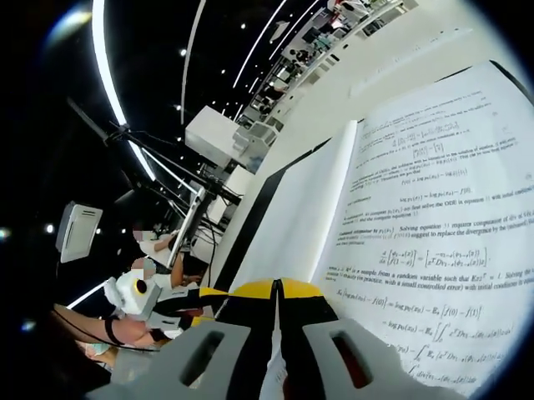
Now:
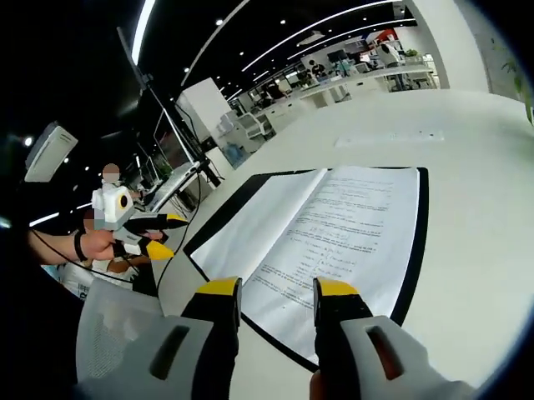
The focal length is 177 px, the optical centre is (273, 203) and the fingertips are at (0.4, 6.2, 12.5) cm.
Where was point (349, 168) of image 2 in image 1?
[390, 105]
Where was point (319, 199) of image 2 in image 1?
[372, 157]
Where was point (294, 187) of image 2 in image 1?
[319, 164]
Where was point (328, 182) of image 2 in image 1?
[372, 135]
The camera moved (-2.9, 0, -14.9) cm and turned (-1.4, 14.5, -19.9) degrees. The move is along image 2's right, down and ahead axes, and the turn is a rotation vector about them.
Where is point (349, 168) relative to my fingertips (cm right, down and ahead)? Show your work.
Match in image 1: (390, 105)
Lens distortion: too large to triangulate
Depth ≈ 30.1 cm
Right of the camera ≈ 13.9 cm
Down from the camera ≈ -6.5 cm
Offset = (right, down, depth) − fingertips = (13.9, -6.5, 30.1) − (0.4, 6.2, 12.5) = (13.5, -12.7, 17.6) cm
Between the fingers? no
